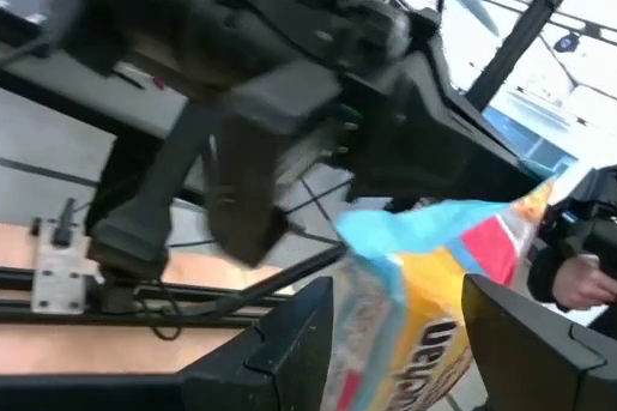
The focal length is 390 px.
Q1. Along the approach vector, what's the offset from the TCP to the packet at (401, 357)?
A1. 0.005 metres

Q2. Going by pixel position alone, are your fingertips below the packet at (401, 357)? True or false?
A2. false

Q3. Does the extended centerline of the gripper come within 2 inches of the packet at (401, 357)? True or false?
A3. true

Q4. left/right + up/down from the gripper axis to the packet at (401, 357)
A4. 0.004 metres right / 0.029 metres down

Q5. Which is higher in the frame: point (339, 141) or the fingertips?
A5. point (339, 141)

